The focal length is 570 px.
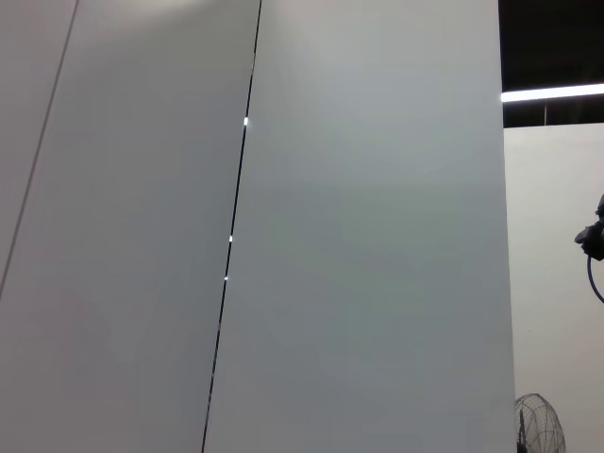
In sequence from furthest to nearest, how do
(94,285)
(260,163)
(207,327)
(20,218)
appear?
1. (260,163)
2. (207,327)
3. (94,285)
4. (20,218)

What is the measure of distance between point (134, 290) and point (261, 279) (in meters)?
0.25

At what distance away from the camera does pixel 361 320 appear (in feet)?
2.66

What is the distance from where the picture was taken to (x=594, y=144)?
8.654ft

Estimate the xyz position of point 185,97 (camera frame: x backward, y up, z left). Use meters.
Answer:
(-0.801, 0.183, 0.153)

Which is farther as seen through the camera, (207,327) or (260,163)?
(260,163)

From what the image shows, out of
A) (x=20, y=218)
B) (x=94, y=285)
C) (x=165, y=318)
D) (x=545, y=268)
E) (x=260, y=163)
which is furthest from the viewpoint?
(x=545, y=268)

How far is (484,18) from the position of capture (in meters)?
0.93

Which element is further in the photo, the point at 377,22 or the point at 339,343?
the point at 377,22

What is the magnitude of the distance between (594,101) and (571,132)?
40.31 inches

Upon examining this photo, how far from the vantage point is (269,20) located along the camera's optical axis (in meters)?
1.07

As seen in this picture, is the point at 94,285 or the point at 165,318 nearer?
the point at 94,285

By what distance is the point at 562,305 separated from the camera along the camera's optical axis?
249.3cm

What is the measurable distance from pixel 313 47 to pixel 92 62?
497 millimetres

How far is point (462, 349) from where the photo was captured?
0.76 metres

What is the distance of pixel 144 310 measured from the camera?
68.7 centimetres

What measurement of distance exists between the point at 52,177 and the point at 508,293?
57.2cm

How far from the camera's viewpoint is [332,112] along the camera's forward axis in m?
0.95

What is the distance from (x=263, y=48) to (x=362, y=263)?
0.46m

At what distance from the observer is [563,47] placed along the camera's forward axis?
3346mm

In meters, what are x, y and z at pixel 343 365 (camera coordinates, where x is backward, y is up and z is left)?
(-0.796, -0.189, -0.067)

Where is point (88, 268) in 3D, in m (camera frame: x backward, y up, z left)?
(-0.591, -0.040, 0.212)

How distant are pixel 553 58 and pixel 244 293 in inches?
125.62
